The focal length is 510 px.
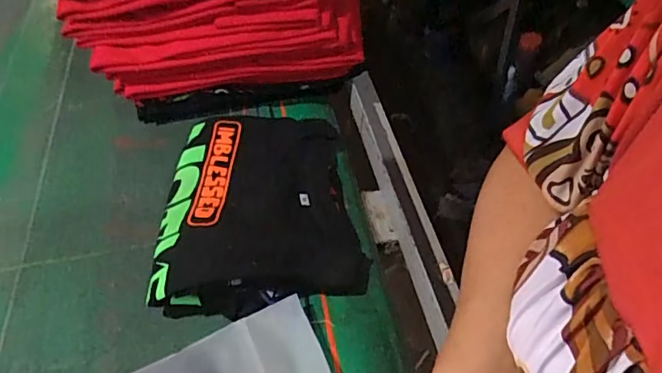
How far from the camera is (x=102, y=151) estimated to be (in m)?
0.58

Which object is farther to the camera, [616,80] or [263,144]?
[263,144]

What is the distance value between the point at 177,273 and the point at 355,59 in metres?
0.31

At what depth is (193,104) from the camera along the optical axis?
60.1 centimetres

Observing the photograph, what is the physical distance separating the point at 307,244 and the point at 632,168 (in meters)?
0.29

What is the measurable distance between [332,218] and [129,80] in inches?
11.02

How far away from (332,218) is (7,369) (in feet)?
1.00

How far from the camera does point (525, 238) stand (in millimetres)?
338

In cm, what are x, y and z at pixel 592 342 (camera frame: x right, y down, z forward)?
(12.9, 7.7, 25.1)

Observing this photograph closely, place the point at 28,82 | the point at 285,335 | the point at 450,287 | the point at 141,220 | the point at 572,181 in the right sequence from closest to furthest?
1. the point at 572,181
2. the point at 285,335
3. the point at 450,287
4. the point at 141,220
5. the point at 28,82

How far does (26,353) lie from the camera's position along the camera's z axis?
1.405ft

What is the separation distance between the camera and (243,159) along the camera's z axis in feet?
1.74

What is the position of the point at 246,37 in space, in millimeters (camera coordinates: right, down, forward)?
(-92, -161, 547)

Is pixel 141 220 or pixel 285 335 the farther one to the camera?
pixel 141 220

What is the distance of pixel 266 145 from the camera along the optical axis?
0.55m

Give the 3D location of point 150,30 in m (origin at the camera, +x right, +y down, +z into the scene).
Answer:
(-0.196, -0.169, 0.551)

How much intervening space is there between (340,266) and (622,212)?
0.859 ft

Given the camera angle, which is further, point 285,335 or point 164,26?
point 164,26

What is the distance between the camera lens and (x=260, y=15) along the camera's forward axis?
536 millimetres

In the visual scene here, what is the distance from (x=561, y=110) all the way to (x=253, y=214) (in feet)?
0.93

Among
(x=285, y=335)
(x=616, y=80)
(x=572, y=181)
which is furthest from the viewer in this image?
(x=285, y=335)

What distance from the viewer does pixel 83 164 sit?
569 millimetres

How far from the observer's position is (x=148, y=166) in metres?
0.57
